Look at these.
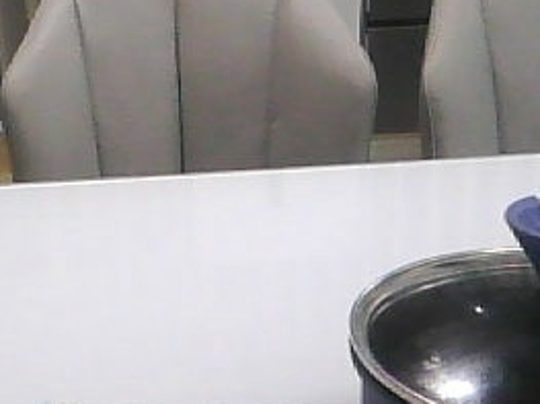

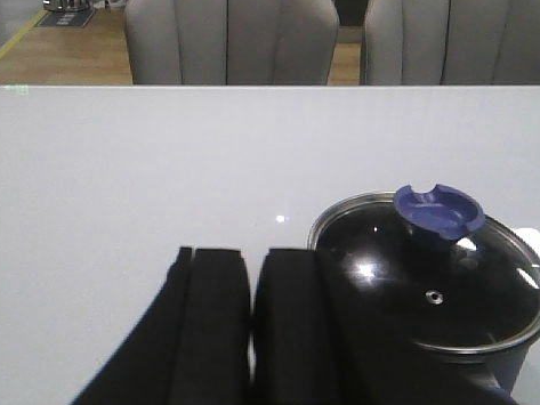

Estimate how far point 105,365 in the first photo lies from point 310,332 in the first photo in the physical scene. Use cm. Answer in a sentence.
It comes to 12.5 centimeters.
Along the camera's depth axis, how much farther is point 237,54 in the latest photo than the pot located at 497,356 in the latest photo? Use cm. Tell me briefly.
95.9 centimeters behind.
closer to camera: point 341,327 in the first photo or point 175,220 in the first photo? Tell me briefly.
Point 341,327 in the first photo.
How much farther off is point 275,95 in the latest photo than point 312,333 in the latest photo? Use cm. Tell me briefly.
Looks like 79.0 centimeters.
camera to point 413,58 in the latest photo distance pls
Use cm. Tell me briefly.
Roughly 132.8 centimeters from the viewpoint.
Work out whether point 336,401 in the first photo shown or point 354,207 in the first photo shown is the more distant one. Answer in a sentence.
Point 354,207 in the first photo shown is the farther one.
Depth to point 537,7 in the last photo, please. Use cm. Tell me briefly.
Close to 124.6 centimeters.
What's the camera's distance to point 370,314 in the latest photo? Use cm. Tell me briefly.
About 8.8 centimeters.
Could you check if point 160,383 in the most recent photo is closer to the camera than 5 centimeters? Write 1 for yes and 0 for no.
0
